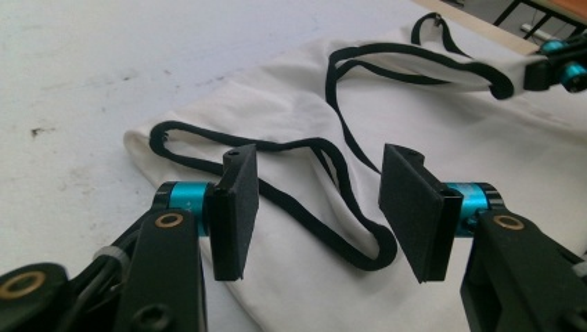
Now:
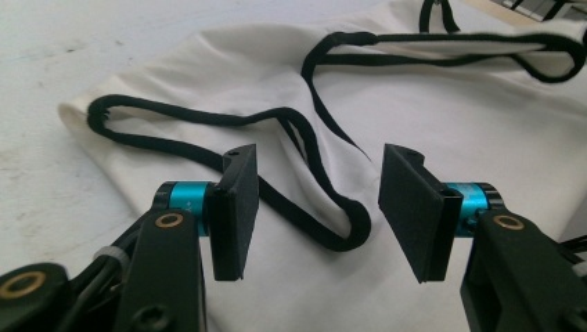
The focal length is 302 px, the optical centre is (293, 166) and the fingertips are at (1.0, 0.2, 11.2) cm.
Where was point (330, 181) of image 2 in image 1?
[358, 207]
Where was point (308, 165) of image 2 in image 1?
[339, 191]
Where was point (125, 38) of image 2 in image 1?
[172, 67]
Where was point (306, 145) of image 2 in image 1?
[338, 174]
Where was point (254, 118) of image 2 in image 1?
[288, 145]
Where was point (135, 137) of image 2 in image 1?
[187, 158]
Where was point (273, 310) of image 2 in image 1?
[311, 320]
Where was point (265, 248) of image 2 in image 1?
[300, 264]
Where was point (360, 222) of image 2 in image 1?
[387, 244]
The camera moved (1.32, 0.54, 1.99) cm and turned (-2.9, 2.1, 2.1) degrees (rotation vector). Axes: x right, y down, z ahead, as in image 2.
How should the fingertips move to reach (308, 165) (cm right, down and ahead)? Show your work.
Same point in image 1: (339, 191)
Lens distortion: small
With the camera's turn undone = (339, 191) rotated by (2.9, -2.1, -2.1) degrees = (328, 174)
Disparity in x = 328 - 308 = 20 px
Pixels from centre = 328 - 293 = 35 px
Depth = (focal length * move right - pixels from centre * move ahead) / disparity = (302 * 1.32 - 35 * 1.99) / 20 = (398.64 - 69.65) / 20 = 328.99 / 20 = 16.4 cm
Right of the camera = (x - centre x) * depth / focal length = (308 - 293) * 16.4 / 302 = 0.8 cm
Down from the camera = (y - centre y) * depth / focal length = (165 - 166) * 16.4 / 302 = -0.1 cm
Offset = (right, down, depth) - fingertips = (0.8, -0.1, 16.4) - (1.0, 0.2, 11.2) = (-0.2, -0.3, 5.2) cm
Is that point where the fingertips would close? no
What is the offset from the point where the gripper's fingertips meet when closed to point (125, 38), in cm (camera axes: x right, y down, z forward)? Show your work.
Same point in image 1: (172, 67)
Lens distortion: small
With the camera's turn undone = (172, 67) rotated by (2.9, -2.1, -2.1) degrees = (153, 53)
Disparity in x = 153 - 125 = 28 px
Pixels from centre = 153 - 293 = -140 px
Depth = (focal length * move right - pixels from centre * move ahead) / disparity = (302 * 1.32 - (-140) * 1.99) / 28 = (398.64 - (-278.6)) / 28 = 677.24 / 28 = 24.2 cm
Right of the camera ~ -13.7 cm
Down from the camera ~ -10.4 cm
Offset = (right, down, depth) - fingertips = (-13.7, -10.4, 24.2) - (1.0, 0.2, 11.2) = (-14.7, -10.6, 13.0) cm
Is that point where the fingertips would close? no
